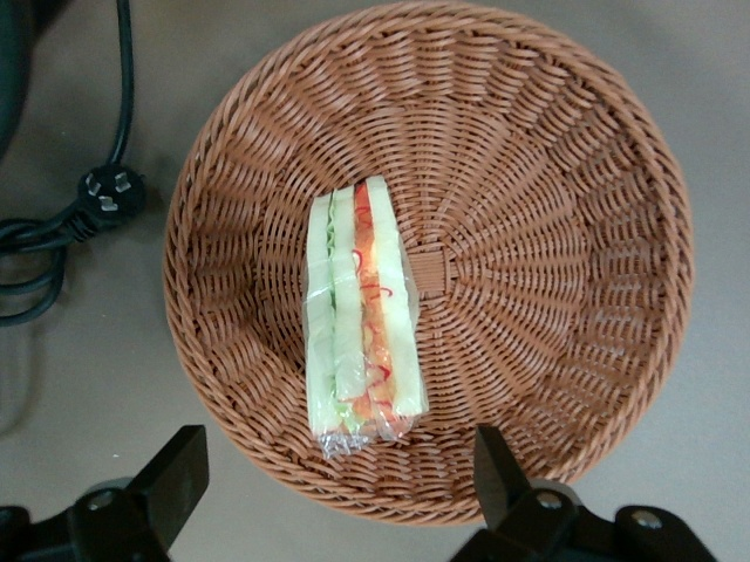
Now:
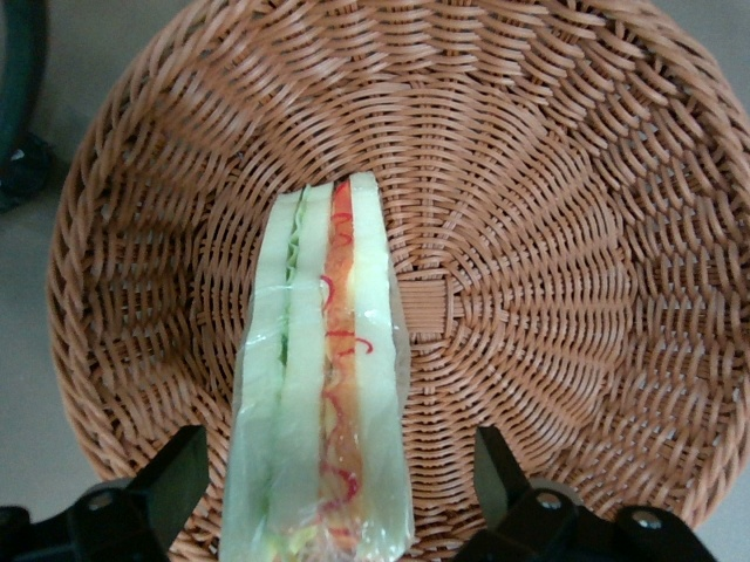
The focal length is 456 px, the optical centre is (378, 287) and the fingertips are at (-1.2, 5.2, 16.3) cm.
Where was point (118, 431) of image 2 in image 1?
[217, 375]
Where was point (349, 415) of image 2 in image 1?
[380, 334]
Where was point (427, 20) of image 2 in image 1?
[412, 62]
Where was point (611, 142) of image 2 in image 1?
[558, 136]
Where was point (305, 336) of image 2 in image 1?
[346, 289]
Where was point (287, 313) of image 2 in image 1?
[332, 276]
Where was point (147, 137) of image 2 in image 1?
[222, 165]
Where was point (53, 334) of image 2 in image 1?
[169, 308]
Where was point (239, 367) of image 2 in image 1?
[305, 312]
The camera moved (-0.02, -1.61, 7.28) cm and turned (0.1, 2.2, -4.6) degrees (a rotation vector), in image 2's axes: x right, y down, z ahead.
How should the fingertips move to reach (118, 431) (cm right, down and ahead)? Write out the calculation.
In image 1: (217, 375)
Lens distortion: small
Corrected for the turn = (217, 375) rotated by (-0.1, -2.2, 4.6) degrees = (190, 363)
Disparity in x = 190 − 118 = 72 px
Pixels from centre = 190 − 378 = -188 px
Depth = (focal length × move right − pixels from centre × move ahead) / disparity = (456 × (-0.02) − (-188) × 7.28) / 72 = (-9.12 − (-1368.64)) / 72 = 1359.52 / 72 = 18.9 cm
Right of the camera = (x − centre x) × depth / focal length = (118 − 378) × 18.9 / 456 = -10.8 cm
Down from the camera = (y − centre y) × depth / focal length = (431 − 287) × 18.9 / 456 = 6.0 cm
From the fingertips = (right, down, depth) − fingertips = (-10.8, 6.0, 18.9) − (-1.2, 5.2, 16.3) = (-9.6, 0.8, 2.6) cm
If I closed now, would that point be between the fingertips? no
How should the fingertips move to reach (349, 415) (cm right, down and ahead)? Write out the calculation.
In image 1: (380, 334)
Lens distortion: small
Corrected for the turn = (380, 334) rotated by (-0.1, -2.2, 4.6) degrees = (359, 334)
Disparity in y = 334 − 415 = -81 px
Pixels from centre = 334 − 287 = 47 px
Depth = (focal length × move down − pixels from centre × move ahead) / disparity = (456 × (-1.61) − 47 × 7.28) / (-81) = (-734.16 − 342.16) / (-81) = -1076.32 / (-81) = 13.3 cm
Right of the camera = (x − centre x) × depth / focal length = (349 − 378) × 13.3 / 456 = -0.8 cm
Down from the camera = (y − centre y) × depth / focal length = (415 − 287) × 13.3 / 456 = 3.7 cm
From the fingertips = (right, down, depth) − fingertips = (-0.8, 3.7, 13.3) − (-1.2, 5.2, 16.3) = (0.4, -1.5, -3.0) cm
If I closed now, would that point be between the fingertips? no
